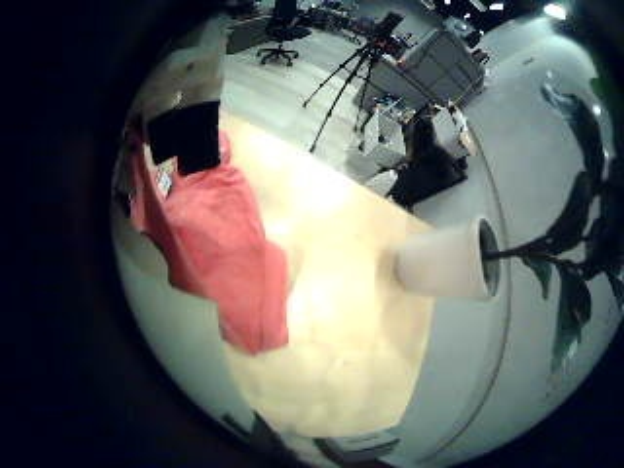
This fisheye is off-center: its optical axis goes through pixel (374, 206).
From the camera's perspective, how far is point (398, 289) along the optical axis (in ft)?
1.112

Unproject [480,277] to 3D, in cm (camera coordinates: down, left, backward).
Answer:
(11.6, -17.1, -18.7)

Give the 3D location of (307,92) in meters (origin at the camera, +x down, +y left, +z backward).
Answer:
(-1.338, 0.793, -1.348)

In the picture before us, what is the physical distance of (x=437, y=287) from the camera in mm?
254

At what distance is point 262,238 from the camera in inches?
8.11

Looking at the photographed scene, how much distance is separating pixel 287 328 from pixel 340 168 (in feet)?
4.038

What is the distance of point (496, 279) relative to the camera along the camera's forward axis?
0.826ft

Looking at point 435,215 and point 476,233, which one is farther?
point 435,215

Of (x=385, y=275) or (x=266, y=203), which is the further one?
(x=385, y=275)

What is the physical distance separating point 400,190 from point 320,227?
1.121 metres

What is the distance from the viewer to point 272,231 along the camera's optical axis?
235 millimetres

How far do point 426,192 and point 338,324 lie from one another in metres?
1.222

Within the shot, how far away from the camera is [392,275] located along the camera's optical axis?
0.344m

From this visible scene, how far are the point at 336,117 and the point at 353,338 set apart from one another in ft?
5.878

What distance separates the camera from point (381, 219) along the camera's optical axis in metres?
0.384

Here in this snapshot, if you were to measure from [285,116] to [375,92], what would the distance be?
1.070 metres

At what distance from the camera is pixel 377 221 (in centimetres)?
37.4

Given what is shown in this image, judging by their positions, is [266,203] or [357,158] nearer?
[266,203]

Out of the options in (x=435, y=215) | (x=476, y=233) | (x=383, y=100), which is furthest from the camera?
(x=383, y=100)

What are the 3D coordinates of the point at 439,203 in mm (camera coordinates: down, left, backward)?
(-19, -549, -1167)

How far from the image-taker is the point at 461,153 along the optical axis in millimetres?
867

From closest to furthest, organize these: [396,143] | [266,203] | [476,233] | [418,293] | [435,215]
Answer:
[476,233], [266,203], [418,293], [435,215], [396,143]

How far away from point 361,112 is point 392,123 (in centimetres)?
73.1
